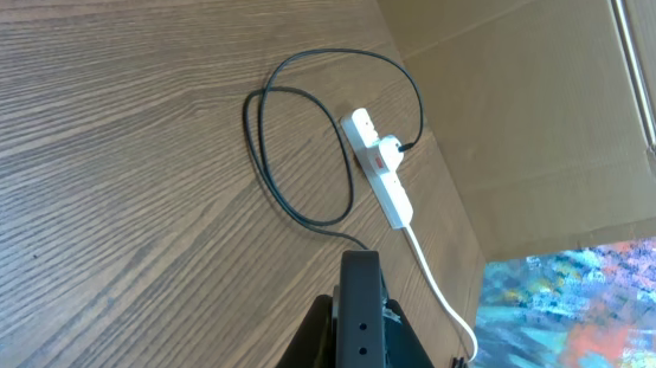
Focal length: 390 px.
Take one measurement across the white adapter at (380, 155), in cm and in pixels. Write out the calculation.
True size ≈ 20.3 cm
Edges: (357, 109), (411, 217)
Size in pixels = √((411 − 357)² + (217 − 109)²) = 121 px
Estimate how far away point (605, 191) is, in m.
0.868
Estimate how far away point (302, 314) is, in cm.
42.0
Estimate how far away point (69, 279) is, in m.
0.250
